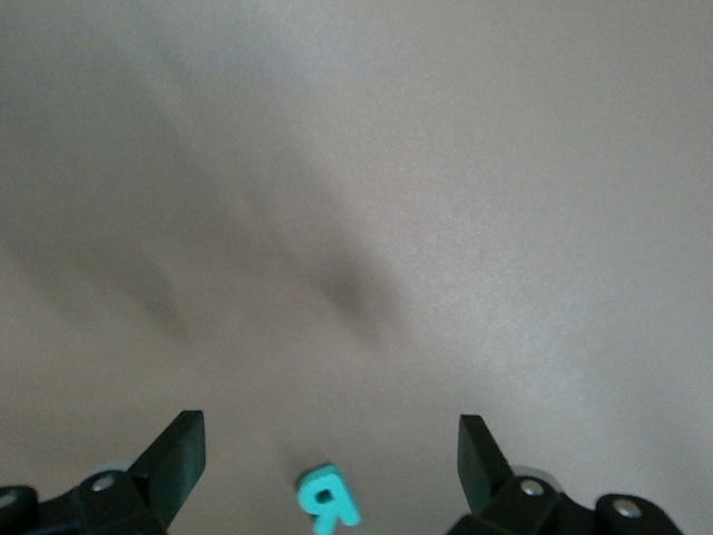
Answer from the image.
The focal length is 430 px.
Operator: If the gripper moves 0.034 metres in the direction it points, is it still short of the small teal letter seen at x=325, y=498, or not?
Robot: yes
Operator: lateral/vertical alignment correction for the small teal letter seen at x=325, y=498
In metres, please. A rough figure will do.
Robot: left: 0.01 metres / down: 0.06 metres
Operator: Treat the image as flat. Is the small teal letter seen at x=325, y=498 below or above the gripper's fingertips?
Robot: below
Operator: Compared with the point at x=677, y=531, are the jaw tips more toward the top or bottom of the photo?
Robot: top
